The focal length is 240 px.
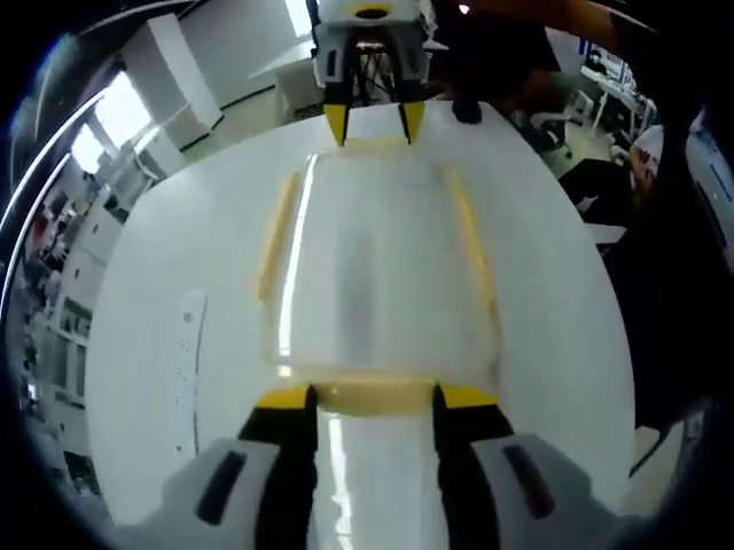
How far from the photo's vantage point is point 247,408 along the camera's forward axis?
0.212m

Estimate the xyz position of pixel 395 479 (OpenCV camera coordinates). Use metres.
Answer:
(0.022, 0.191, 0.164)

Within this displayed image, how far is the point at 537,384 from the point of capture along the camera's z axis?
0.182 m

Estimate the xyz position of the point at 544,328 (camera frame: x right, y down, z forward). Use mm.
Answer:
(186, 58, 207)

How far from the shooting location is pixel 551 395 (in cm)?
17.2

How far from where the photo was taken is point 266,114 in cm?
244.7

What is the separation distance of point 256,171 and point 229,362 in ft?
1.180

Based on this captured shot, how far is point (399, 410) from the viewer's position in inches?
4.10

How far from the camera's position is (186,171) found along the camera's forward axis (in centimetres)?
51.8

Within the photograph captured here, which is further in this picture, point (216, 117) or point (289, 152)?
point (216, 117)

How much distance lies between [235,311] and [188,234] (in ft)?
0.782

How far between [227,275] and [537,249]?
0.415 meters

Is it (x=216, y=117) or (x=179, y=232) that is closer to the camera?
(x=179, y=232)

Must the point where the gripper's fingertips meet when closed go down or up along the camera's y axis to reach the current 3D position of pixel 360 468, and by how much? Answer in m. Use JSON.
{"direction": "down", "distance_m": 0.132}

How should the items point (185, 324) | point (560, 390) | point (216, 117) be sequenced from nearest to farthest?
1. point (560, 390)
2. point (185, 324)
3. point (216, 117)

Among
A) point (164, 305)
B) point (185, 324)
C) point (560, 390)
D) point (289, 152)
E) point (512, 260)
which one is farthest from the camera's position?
point (289, 152)

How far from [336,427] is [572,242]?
36.9cm

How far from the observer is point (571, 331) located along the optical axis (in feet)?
0.645

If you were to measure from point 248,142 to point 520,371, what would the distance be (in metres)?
0.700

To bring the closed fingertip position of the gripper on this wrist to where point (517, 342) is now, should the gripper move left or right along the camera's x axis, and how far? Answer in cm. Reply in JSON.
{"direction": "right", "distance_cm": 15.2}

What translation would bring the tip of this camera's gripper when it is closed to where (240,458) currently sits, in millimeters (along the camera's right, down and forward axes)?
(-37, 5, -76)

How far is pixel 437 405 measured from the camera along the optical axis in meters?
0.089

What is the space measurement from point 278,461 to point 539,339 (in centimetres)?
25.5

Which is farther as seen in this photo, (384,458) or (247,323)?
(247,323)

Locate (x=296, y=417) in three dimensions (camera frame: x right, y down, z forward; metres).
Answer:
(-0.029, 0.055, 0.078)

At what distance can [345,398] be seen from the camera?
107mm

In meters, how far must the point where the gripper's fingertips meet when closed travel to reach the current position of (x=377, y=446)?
0.124
